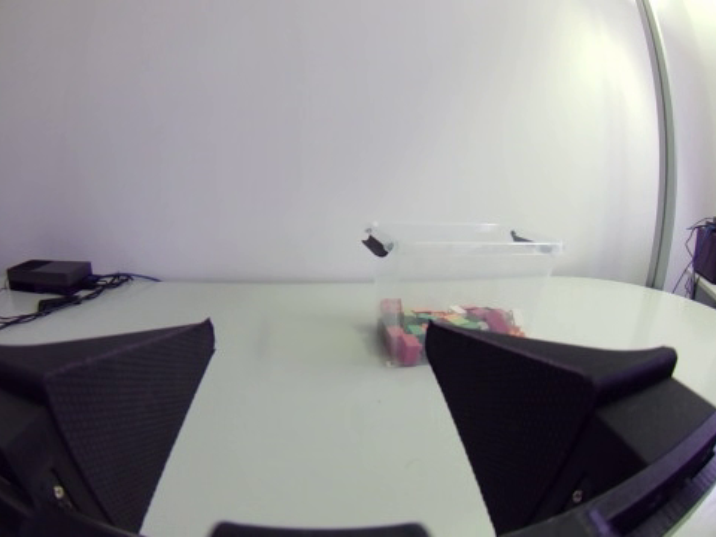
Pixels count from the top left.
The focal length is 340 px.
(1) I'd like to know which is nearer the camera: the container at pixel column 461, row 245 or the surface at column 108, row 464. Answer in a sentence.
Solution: Of the container at pixel column 461, row 245 and the surface at column 108, row 464, the shallower in depth is the surface at column 108, row 464.
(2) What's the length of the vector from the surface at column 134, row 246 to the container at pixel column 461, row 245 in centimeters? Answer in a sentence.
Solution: As the crow flies, the surface at column 134, row 246 to the container at pixel column 461, row 245 is 74.7 centimetres.
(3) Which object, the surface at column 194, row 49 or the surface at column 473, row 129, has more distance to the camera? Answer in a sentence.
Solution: Of the surface at column 194, row 49 and the surface at column 473, row 129, the camera is farther from the surface at column 473, row 129.
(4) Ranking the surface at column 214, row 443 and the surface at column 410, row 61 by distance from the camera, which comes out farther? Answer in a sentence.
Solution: Of the pair the surface at column 214, row 443 and the surface at column 410, row 61, the one farther out is the surface at column 410, row 61.
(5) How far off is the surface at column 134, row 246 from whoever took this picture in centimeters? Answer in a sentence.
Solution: The surface at column 134, row 246 appears at a camera distance of 70.9 centimetres.
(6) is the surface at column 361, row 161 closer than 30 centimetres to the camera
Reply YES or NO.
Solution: NO.
